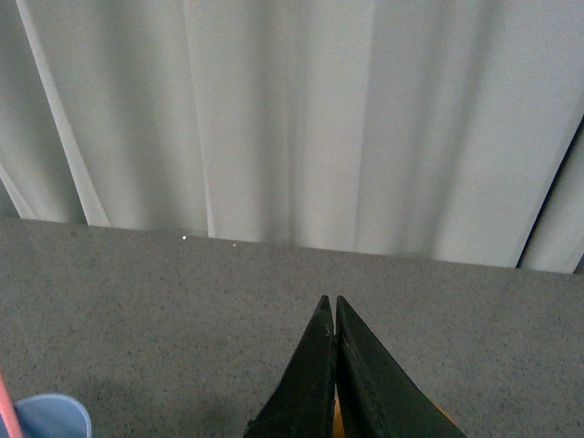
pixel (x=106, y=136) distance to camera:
48.3cm.
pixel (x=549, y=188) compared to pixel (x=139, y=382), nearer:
Pixel (x=139, y=382).
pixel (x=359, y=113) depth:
41.2cm.
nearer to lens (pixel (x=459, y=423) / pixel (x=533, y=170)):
Pixel (x=459, y=423).
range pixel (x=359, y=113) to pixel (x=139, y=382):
36.3cm.
